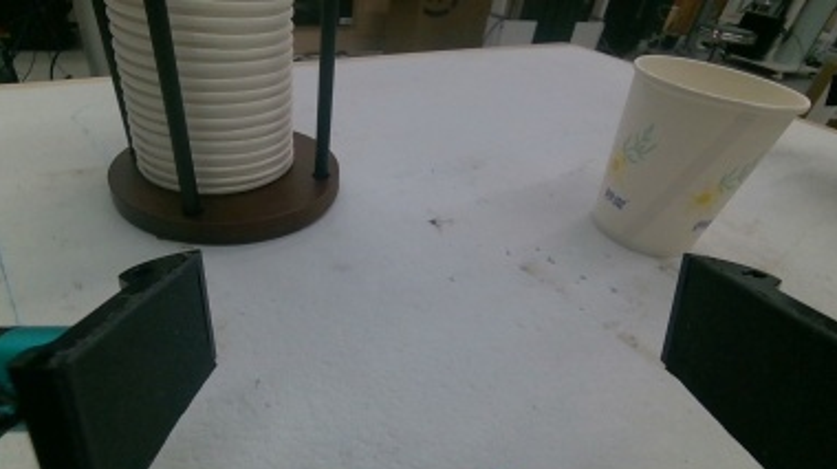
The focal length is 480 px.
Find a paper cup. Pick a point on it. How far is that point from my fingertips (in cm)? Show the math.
Where the fingertips would meet: at (435, 295), depth ≈ 11.4 cm
Paper cup: at (708, 115), depth ≈ 19.2 cm
Ahead = object depth - fingertip depth = 19.2 - 11.4 = 7.8 cm
Right of the fingertips ≈ 11.8 cm
Down from the fingertips ≈ -6.8 cm
Distance = √(ahead² + right² + down²) = √(7.8² + 11.8² + (-6.8)²) = 15.7 cm
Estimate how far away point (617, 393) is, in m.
0.165
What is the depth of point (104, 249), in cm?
18.9
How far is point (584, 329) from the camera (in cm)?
19.0
